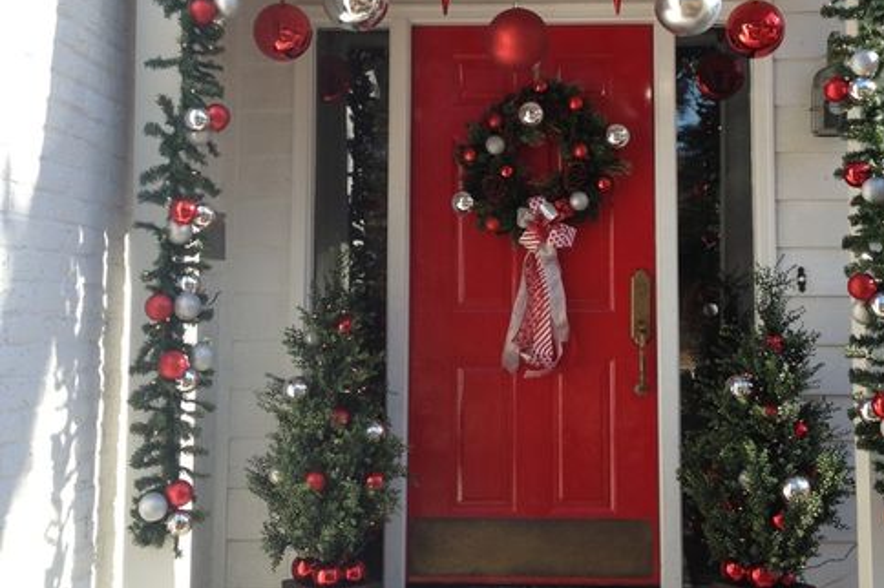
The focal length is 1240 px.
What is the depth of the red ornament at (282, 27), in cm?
370.5
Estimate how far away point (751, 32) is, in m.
3.695
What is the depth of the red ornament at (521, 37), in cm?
403.5
